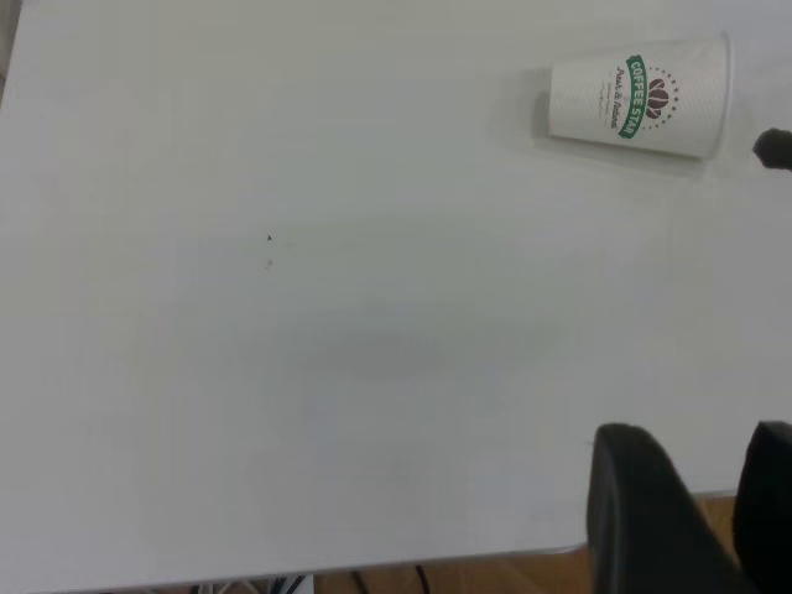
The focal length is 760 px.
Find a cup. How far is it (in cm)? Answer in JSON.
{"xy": [647, 95], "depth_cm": 52.4}
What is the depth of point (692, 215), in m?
0.56
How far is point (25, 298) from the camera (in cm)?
54.8
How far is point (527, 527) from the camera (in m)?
0.47
